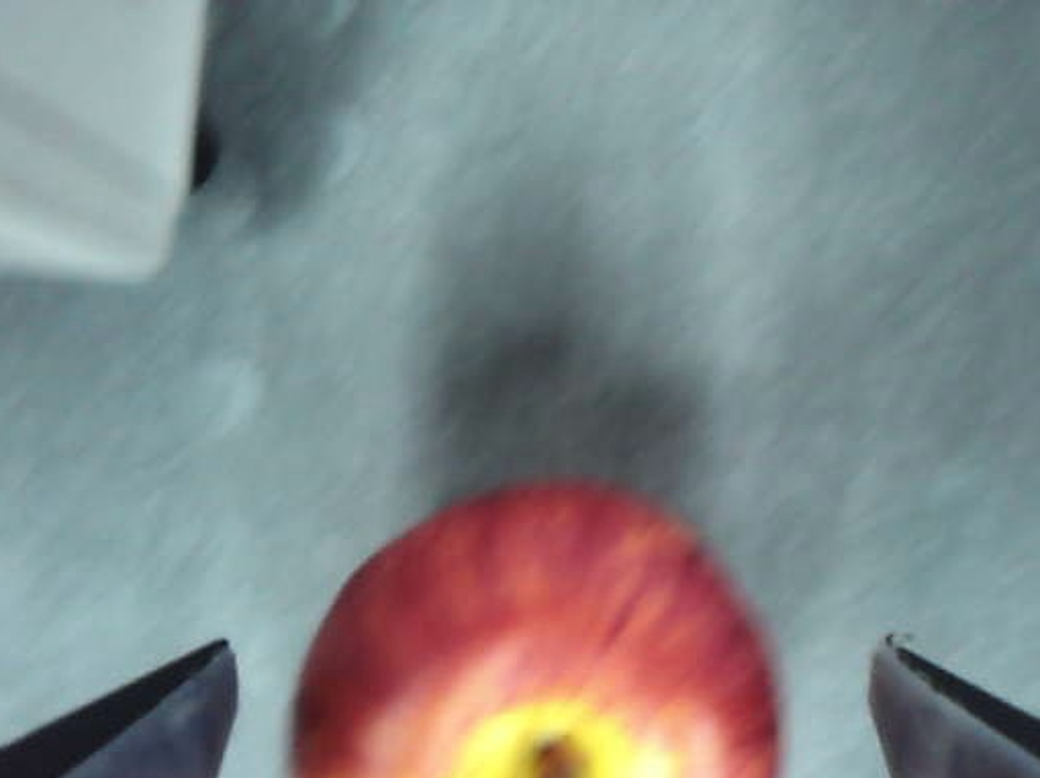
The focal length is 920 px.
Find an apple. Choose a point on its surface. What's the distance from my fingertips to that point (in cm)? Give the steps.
Where the fingertips would meet: pixel (565, 664), depth ≈ 13.4 cm
Apple: pixel (534, 730), depth ≈ 12.3 cm
Forward = object depth - fingertip depth = 12.3 - 13.4 = -1.1 cm
Right of the fingertips ≈ -0.4 cm
Down from the fingertips ≈ 0.7 cm
Total distance = √(forward² + right² + down²) = √((-1.1)² + (-0.4)² + 0.7²) = 1.4 cm
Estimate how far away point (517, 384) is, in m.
0.191
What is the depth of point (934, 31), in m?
0.184
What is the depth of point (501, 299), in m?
0.192
